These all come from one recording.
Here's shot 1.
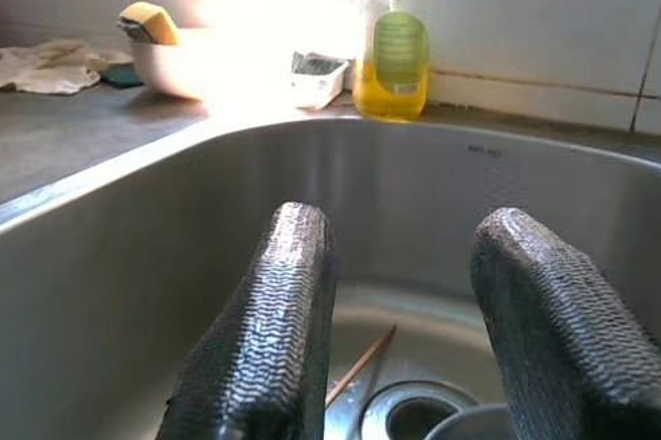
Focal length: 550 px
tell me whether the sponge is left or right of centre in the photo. left
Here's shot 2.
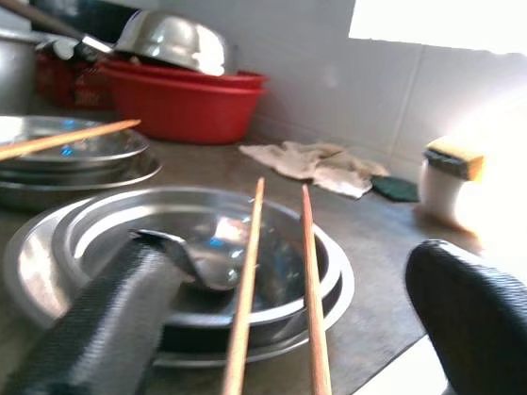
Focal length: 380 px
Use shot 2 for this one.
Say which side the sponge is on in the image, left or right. right
